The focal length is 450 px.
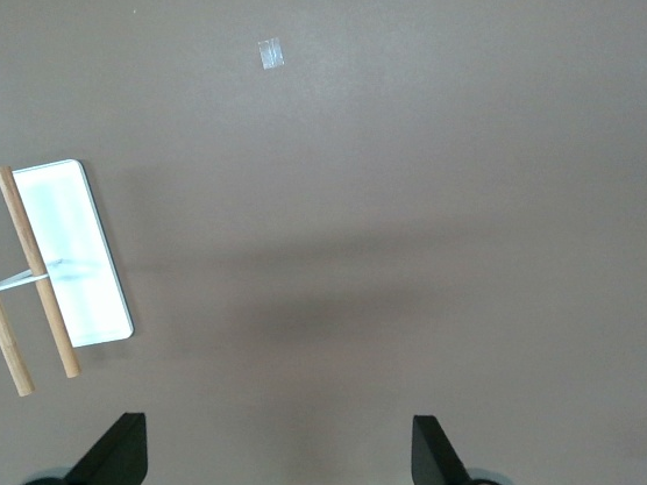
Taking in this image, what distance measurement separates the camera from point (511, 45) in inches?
20.28

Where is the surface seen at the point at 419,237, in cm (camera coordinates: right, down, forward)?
(11.9, -0.6, 56.7)

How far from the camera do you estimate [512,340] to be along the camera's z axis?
59.7 cm

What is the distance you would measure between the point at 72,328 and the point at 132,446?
0.542m

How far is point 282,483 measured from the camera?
654mm

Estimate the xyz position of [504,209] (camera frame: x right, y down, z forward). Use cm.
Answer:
(22.1, -4.0, 55.7)

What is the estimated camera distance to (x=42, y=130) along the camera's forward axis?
540 millimetres

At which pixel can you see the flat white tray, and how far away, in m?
(78, 254), 0.571 m

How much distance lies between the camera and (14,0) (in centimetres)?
50.7

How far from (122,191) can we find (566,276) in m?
0.568

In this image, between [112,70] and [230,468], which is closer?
[112,70]

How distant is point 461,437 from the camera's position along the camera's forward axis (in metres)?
0.632

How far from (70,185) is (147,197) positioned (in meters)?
0.096

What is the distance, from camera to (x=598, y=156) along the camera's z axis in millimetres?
542

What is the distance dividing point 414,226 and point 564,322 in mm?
238

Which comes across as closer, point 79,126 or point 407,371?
point 79,126

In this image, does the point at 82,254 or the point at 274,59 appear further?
the point at 82,254

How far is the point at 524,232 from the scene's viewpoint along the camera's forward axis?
563 mm
